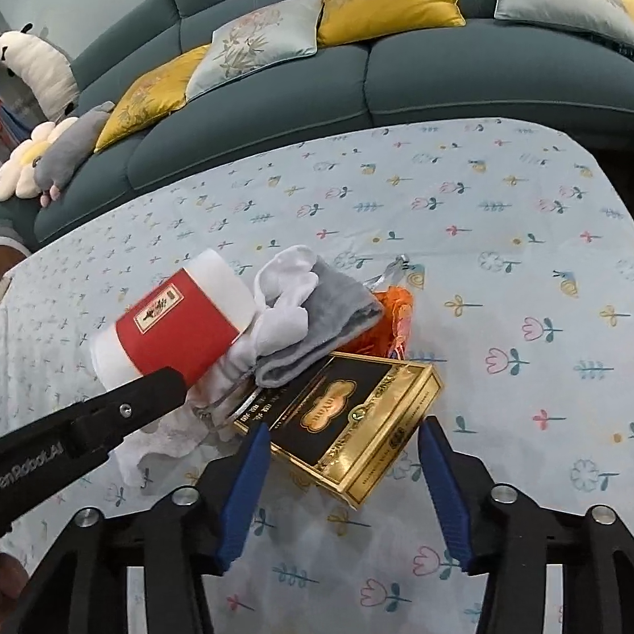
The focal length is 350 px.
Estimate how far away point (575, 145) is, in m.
0.24
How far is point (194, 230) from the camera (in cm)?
32.3
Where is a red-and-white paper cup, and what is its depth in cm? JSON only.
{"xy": [190, 319], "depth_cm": 15.4}
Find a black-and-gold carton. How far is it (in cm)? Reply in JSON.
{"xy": [348, 416], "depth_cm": 12.2}
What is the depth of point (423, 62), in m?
0.55
